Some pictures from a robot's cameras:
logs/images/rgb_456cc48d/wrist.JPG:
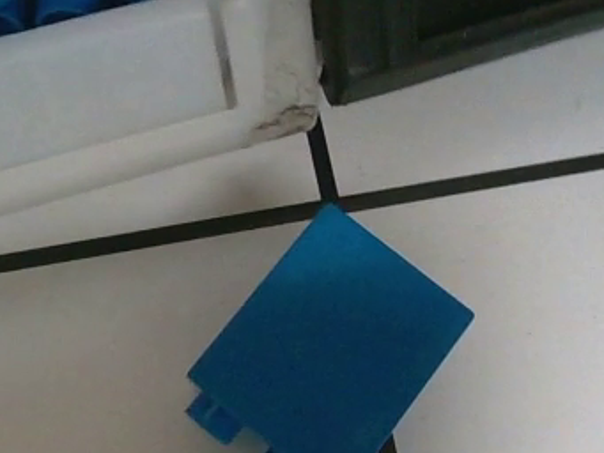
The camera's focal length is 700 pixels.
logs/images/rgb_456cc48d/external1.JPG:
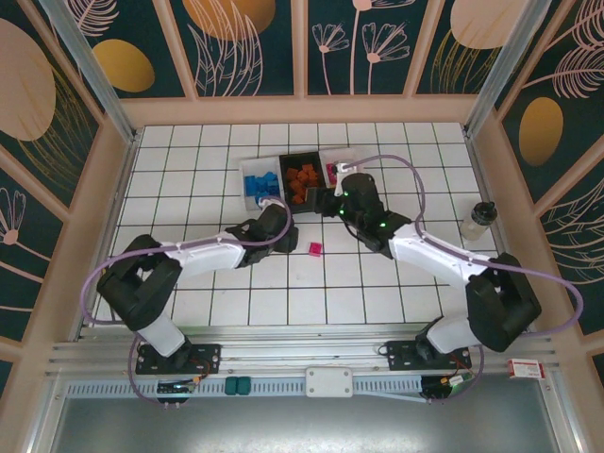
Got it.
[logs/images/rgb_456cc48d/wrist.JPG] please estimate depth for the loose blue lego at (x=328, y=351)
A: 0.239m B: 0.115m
B
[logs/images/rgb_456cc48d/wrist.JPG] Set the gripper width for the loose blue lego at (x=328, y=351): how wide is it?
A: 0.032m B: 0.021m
A
